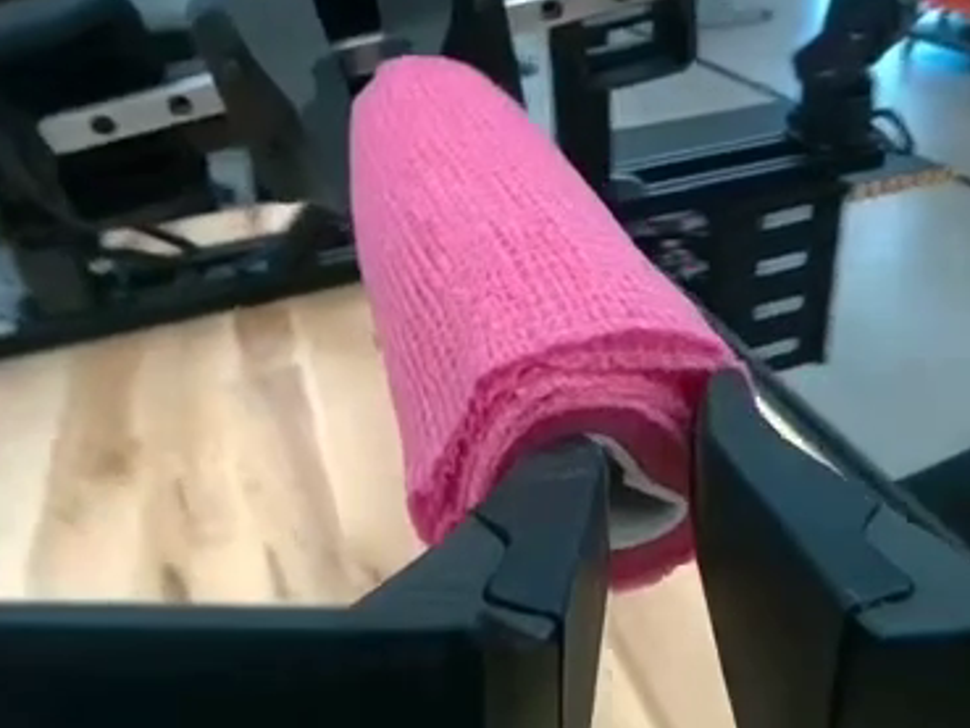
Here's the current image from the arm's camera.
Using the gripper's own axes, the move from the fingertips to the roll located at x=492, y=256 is 22 mm to the left, 18 mm up and 21 mm forward.
